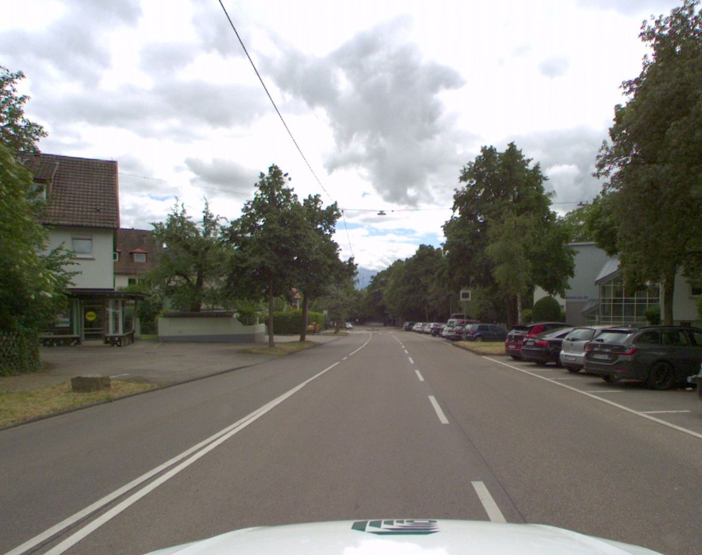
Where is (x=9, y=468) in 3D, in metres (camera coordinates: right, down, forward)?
(-3.79, 2.13, 5.98)

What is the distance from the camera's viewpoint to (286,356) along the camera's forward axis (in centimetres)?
2581

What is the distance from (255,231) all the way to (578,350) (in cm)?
1853

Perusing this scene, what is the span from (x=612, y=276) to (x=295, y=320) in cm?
3656

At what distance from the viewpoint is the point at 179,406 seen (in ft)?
33.4

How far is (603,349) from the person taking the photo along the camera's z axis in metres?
11.9

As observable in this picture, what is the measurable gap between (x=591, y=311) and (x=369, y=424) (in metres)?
45.3

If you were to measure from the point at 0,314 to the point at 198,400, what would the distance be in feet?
25.9

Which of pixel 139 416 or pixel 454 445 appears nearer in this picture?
pixel 454 445

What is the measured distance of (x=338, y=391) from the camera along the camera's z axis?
11.7m

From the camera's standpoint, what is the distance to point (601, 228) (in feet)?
101

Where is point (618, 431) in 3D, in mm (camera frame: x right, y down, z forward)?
(3693, 2091, 6772)

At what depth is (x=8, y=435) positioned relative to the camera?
25.8 feet

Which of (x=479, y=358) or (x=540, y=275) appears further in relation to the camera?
(x=540, y=275)

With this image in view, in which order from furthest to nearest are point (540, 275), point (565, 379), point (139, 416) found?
1. point (540, 275)
2. point (565, 379)
3. point (139, 416)

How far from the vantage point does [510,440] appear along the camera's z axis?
253 inches

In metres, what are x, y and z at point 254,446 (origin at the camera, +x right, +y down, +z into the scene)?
(-1.18, 2.10, 6.49)

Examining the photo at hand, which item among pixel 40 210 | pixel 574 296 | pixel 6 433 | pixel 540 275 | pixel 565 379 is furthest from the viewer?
pixel 574 296

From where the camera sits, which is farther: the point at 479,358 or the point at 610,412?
the point at 479,358

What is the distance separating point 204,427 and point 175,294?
3200 centimetres

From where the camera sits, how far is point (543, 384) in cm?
1217

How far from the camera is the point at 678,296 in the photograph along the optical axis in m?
32.2

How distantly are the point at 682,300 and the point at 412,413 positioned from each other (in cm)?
3108
